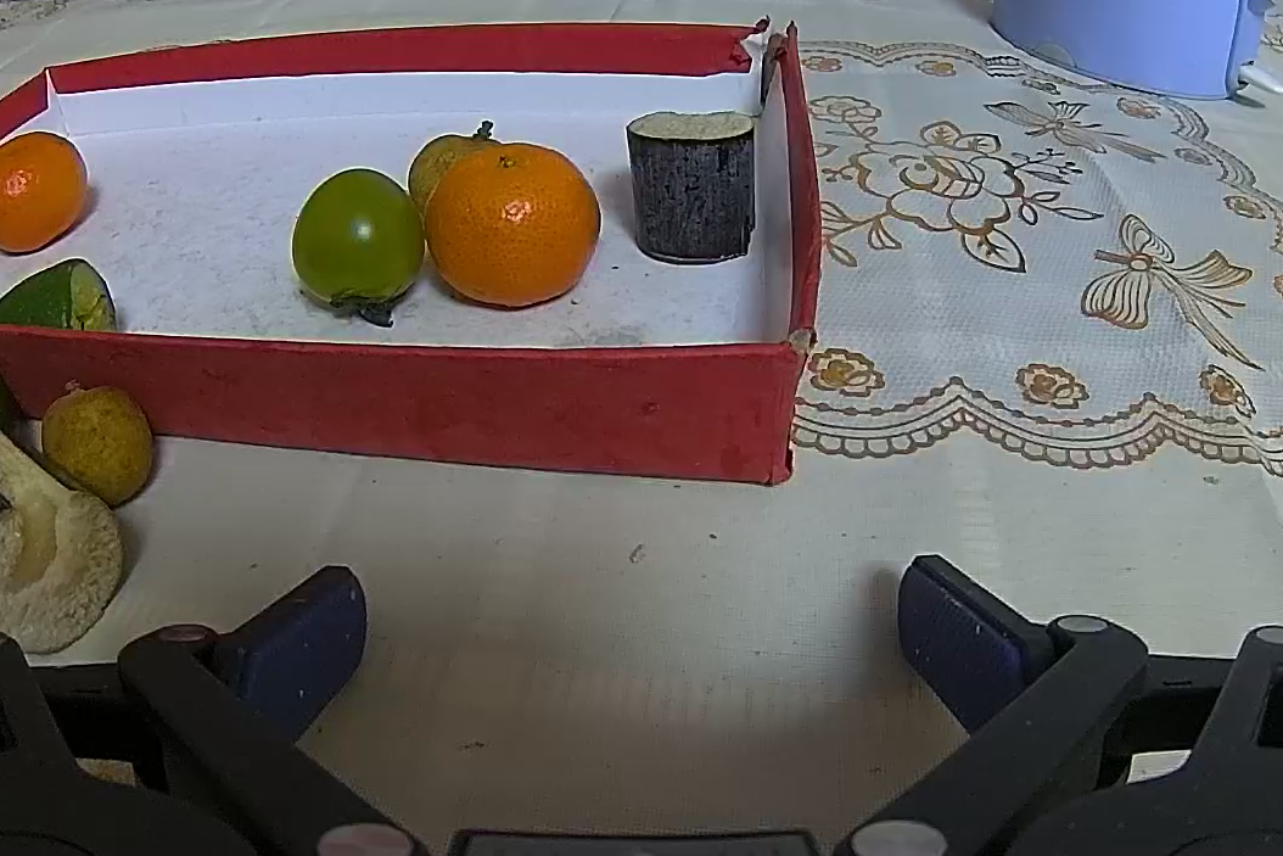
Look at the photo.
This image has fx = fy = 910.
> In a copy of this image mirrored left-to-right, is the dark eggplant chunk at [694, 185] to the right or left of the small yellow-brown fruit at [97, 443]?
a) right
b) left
b
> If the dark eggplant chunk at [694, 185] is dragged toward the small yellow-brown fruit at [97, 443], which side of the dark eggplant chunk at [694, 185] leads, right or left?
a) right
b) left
b
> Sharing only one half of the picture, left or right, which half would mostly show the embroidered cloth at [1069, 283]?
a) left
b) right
b
